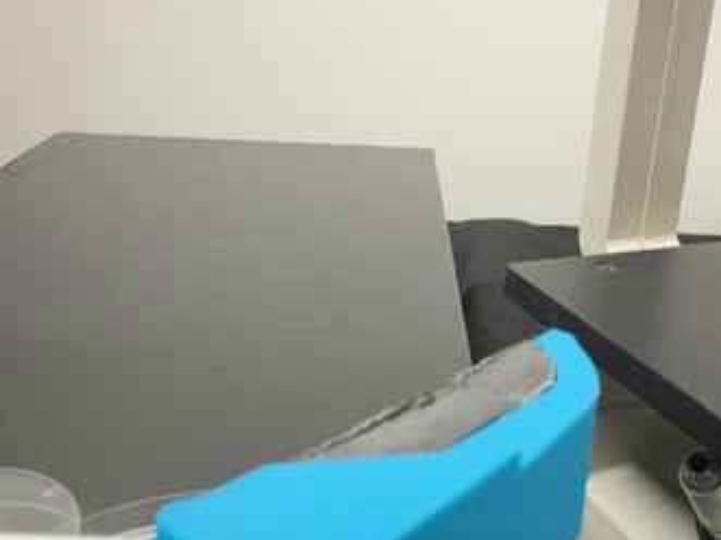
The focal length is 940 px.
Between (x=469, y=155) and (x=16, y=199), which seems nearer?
(x=16, y=199)

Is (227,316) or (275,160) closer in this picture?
(227,316)

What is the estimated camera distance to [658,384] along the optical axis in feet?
0.939

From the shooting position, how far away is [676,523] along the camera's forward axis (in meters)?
0.366

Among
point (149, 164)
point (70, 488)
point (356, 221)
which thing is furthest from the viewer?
point (149, 164)

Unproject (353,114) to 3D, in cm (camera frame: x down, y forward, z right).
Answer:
(-18.1, 109.6, -0.7)

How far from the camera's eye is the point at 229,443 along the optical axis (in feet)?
0.978

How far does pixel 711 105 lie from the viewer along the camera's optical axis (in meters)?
1.019

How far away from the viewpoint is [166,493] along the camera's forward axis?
0.272m

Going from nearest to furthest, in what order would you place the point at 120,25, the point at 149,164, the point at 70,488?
the point at 70,488 → the point at 149,164 → the point at 120,25

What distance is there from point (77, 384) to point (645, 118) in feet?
0.851

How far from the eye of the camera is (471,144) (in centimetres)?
109.6

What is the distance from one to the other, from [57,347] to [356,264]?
142 millimetres

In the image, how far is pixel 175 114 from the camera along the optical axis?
3.658ft

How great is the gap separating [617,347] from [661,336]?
0.018 metres

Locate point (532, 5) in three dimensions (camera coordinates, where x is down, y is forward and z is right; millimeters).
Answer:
(-295, 1033, 191)

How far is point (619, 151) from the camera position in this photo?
41.6 cm

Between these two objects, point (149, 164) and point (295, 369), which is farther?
point (149, 164)

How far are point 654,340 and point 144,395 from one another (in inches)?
6.72

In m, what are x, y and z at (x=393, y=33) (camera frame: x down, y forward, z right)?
(-0.266, 1.059, 0.037)

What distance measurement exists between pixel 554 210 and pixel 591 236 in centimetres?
69.1

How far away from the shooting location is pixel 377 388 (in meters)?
0.331

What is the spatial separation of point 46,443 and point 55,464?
1.3 centimetres
